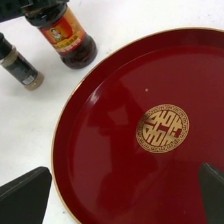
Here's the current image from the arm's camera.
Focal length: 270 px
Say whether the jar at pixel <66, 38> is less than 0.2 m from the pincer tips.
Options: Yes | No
No
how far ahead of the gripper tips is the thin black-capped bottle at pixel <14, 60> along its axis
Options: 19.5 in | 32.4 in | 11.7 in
11.7 in
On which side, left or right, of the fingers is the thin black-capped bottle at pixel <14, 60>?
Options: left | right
left
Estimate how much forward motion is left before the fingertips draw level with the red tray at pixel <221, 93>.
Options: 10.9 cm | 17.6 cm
17.6 cm
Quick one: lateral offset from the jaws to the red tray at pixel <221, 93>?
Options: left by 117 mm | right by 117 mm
right by 117 mm
